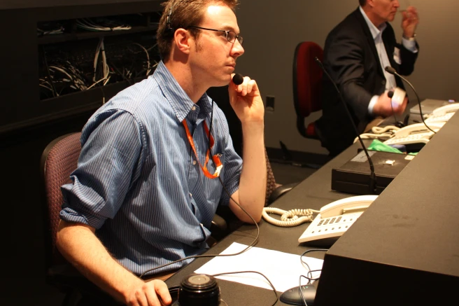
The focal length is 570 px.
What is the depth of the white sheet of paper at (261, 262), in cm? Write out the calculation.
Opposite edges: (194, 272), (322, 260)
Actual size parallel to the image plane ~ 30.4 cm
Size in the image = sqrt((322 - 194)**2 + (272 - 260)**2) = 129 px
Depth = focal length * actual size / size in the image = 570 * 30.4 / 129 = 134.3 cm
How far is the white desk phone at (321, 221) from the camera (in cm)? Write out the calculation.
Opposite edges: (262, 213), (376, 199)
Actual size parallel to the image plane ~ 30.5 cm
Size in the image = sqrt((376 - 262)**2 + (213 - 199)**2) = 115 px
Depth = focal length * actual size / size in the image = 570 * 30.5 / 115 = 151.2 cm
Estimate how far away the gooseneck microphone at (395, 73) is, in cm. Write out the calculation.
Opposite edges: (389, 66), (436, 132)
Actual size parallel to the image plane ~ 30.5 cm
Size in the image = sqrt((436 - 389)**2 + (132 - 66)**2) = 81 px
Depth = focal length * actual size / size in the image = 570 * 30.5 / 81 = 214.6 cm
